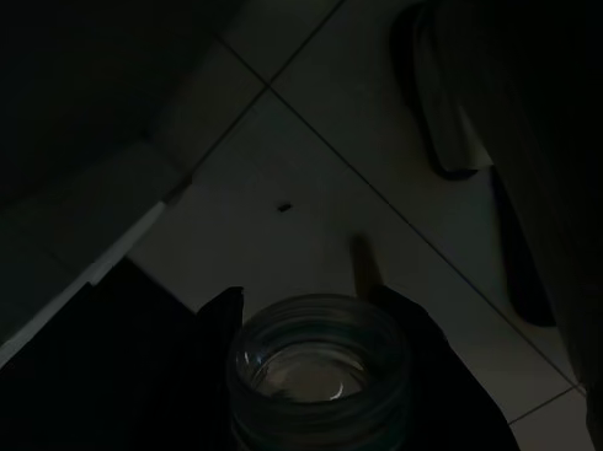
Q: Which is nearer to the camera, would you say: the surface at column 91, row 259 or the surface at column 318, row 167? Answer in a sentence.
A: The surface at column 91, row 259 is closer to the camera.
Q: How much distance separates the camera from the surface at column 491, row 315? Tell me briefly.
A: 0.658 metres.
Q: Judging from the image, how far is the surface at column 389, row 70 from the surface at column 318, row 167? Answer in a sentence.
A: I'd say 0.138 metres.
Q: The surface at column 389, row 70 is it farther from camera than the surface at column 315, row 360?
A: yes
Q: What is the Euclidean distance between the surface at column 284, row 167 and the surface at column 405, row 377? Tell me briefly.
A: About 0.563 metres.
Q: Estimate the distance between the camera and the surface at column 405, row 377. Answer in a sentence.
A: It's about 0.074 metres away.
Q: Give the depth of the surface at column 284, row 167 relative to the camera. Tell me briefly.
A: 0.627 metres from the camera.
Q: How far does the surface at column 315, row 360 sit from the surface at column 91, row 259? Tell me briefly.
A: Estimated: 0.341 metres.
